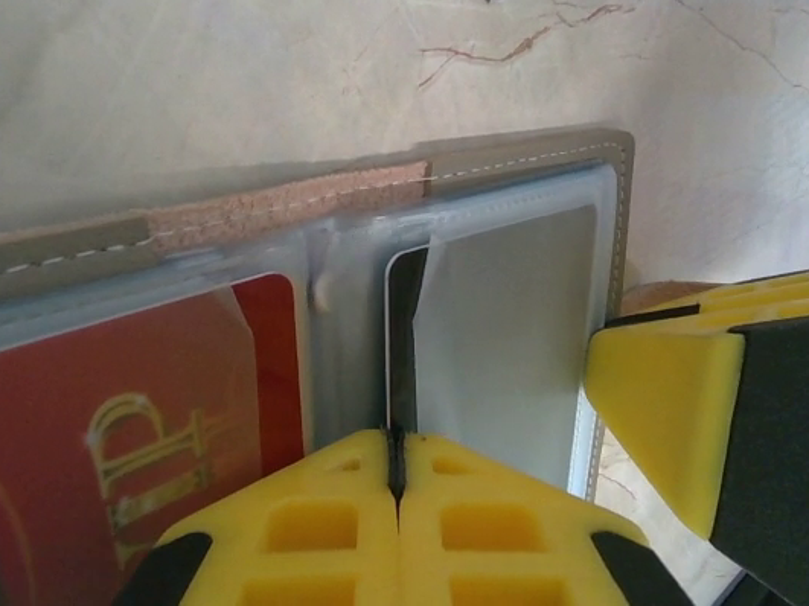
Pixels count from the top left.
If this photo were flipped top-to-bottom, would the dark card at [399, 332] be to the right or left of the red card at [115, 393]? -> right
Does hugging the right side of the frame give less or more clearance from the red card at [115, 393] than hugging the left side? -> more
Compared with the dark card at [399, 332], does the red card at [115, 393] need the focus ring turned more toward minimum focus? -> yes
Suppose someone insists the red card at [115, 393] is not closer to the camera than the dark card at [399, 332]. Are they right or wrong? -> wrong
